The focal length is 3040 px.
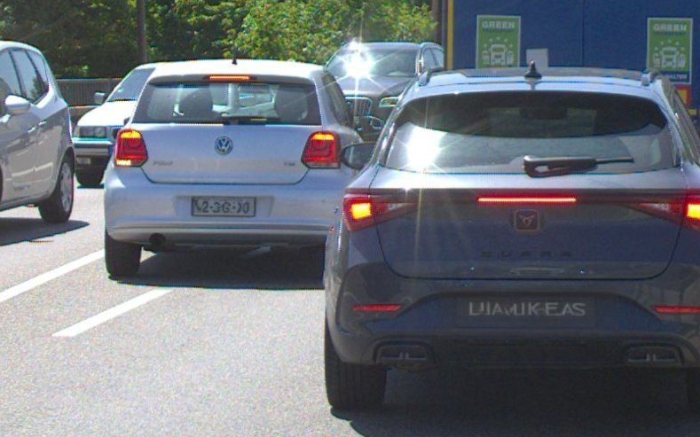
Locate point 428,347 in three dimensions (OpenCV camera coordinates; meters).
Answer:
(0.30, 0.49, 11.72)

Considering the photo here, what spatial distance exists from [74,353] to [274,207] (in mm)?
4292

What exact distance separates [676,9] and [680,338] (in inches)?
621

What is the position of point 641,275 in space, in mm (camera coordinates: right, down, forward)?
(1112, 214, 11637)

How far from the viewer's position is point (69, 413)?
1293 centimetres

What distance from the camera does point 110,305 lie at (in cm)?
1829

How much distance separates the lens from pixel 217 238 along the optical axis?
771 inches

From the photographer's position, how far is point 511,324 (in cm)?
1174

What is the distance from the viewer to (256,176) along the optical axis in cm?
1957

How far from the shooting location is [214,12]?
6583 centimetres

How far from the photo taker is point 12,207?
936 inches

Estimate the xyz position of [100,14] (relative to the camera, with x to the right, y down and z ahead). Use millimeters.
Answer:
(-4325, -3511, 52525)

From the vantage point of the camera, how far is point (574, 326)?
38.3 feet

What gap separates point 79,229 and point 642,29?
5512 mm

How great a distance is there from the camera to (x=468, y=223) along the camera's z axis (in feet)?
38.6

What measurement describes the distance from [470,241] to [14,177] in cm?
1231
